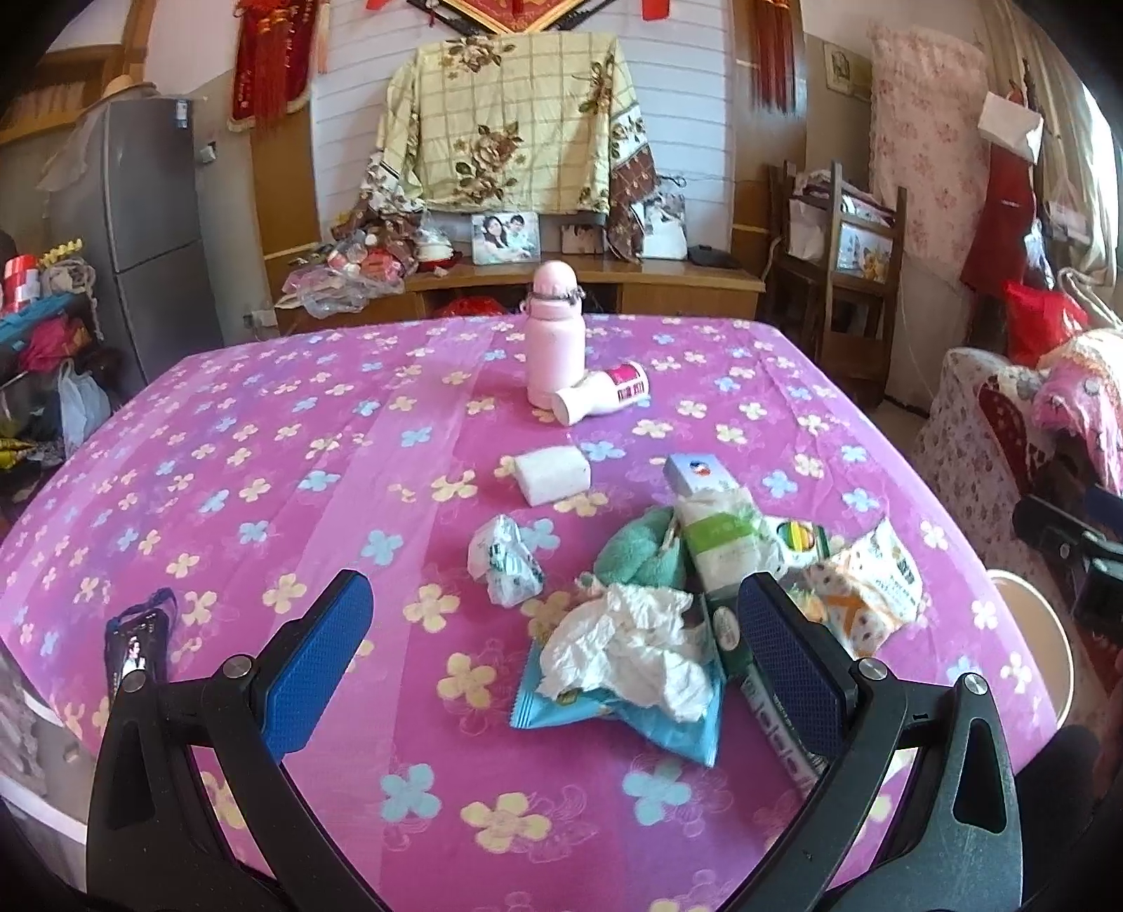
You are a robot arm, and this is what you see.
The depth of the white tissue wad at column 497, row 552 is 284 millimeters.
The span of the pink bottle at column 555, row 327 from edge to edge is 65 millimeters.
In reality, the white tissue wad at column 497, row 552 is 44 millimeters wide.
The depth of the pink bottle at column 555, row 327 is 448 millimeters.
